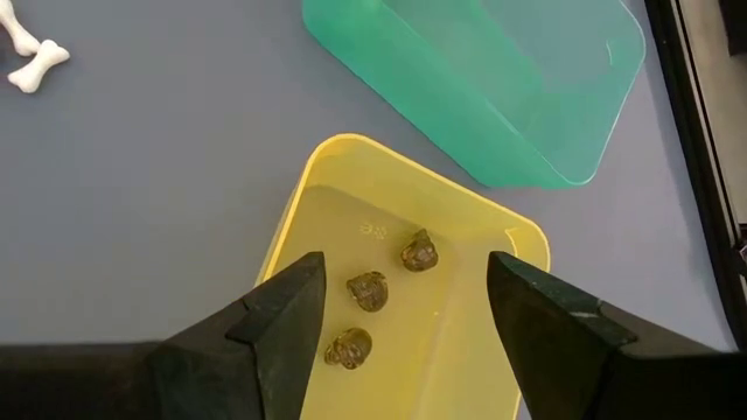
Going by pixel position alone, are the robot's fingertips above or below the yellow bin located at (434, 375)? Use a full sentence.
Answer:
In the camera image, the robot's fingertips are above the yellow bin located at (434, 375).
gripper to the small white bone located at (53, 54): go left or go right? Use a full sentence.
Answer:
Aligning the TCP with the small white bone located at (53, 54) requires a shift to the left.
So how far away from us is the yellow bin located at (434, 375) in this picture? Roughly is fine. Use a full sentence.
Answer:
The camera is separated from the yellow bin by 216 mm.
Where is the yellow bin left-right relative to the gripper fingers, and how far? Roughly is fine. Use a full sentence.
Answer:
Seen from the wrist camera, the yellow bin is offset from the fingertips by 25 mm to the right.
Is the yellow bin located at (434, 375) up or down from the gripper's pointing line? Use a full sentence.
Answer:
In the gripper's frame, the vertical direction toward the yellow bin located at (434, 375) is down.
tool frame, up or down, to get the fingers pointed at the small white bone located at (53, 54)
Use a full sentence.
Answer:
In the end effector's frame, pointing straight at the small white bone located at (53, 54) requires the gripper to move up.
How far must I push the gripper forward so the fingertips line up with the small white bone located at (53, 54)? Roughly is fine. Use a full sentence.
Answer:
For the fingertips to be even with the small white bone located at (53, 54), the arm must advance 80 mm.
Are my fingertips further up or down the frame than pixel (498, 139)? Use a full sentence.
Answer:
The fingertips are further down in the frame.
